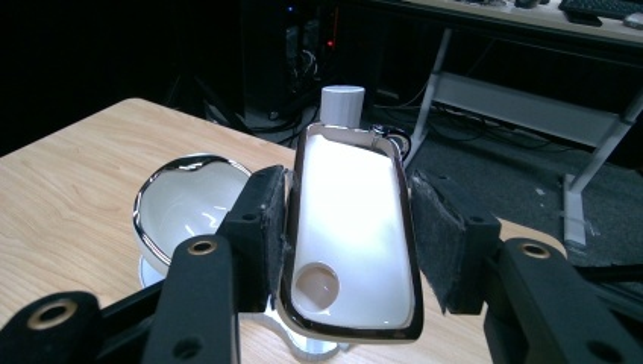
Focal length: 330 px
Which is nearer to us in this shot, the point at <252, 299> or the point at <520, 222>? Answer in a sentence.
Answer:
The point at <252, 299> is closest.
Along the viewing direction, how far away is the point at <106, 200>? Tell me briefly.
Answer:
Roughly 17.8 inches.
How far does the camera sit from the point at <211, 134>? Tell me briefly.
Answer:
23.1 inches from the camera.
Need to know the nearer one: the point at <533, 65> or the point at <469, 229>. Answer in a sentence.
Answer:
The point at <469, 229> is closest.
Give me the range from the camera to the point at <96, 143>. Answer in a sentence.
Answer:
It's 21.8 inches away.
How far does the point at <96, 143> sit from the point at <533, 65>? Tell me briefly.
Answer:
Just about 68.9 inches.
